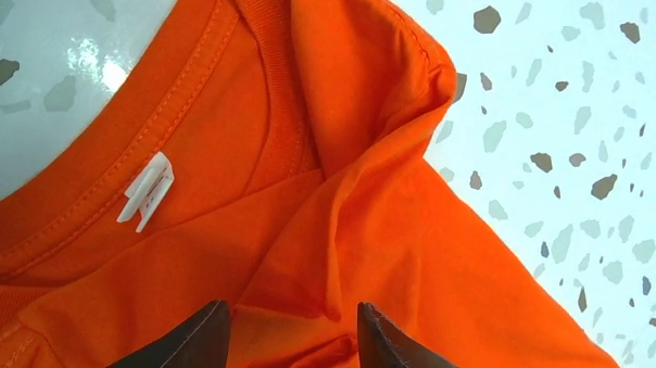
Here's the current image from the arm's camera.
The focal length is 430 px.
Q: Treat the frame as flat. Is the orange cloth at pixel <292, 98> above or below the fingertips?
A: Above
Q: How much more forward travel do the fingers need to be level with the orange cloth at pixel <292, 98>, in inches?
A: About 4 inches
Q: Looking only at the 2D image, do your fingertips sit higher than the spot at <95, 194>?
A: No
